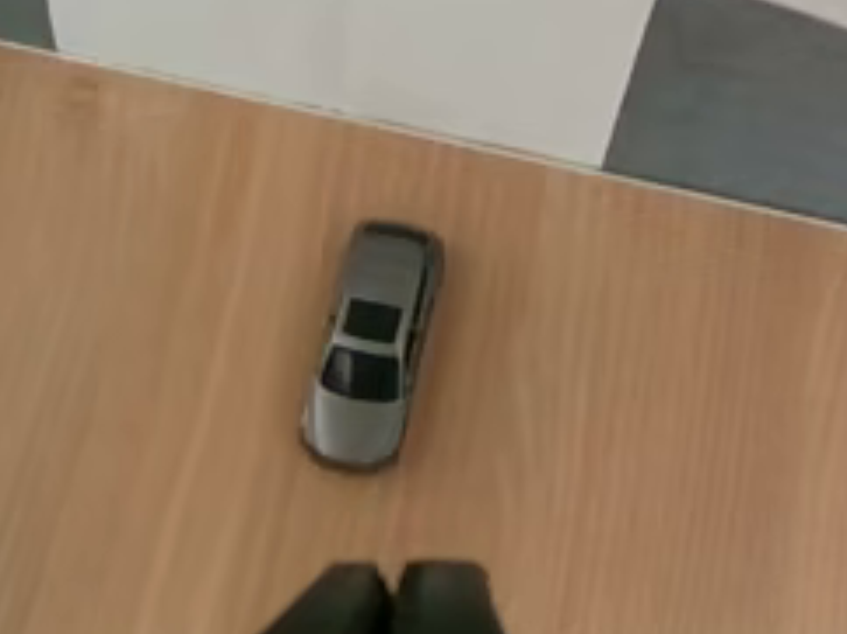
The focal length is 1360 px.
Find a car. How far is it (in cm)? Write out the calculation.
Position in the image: (393, 264)
Edge pixels: (342, 468), (403, 226)
Size in the image = √((403 − 342)² + (468 − 226)²) = 250 px
Physical size ≈ 6.4 cm
Depth = focal length × physical size / size in the image = 1360 × 6.4 / 250 = 34.8 cm
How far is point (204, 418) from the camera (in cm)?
35.6
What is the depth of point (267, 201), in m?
0.376
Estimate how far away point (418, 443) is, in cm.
36.2
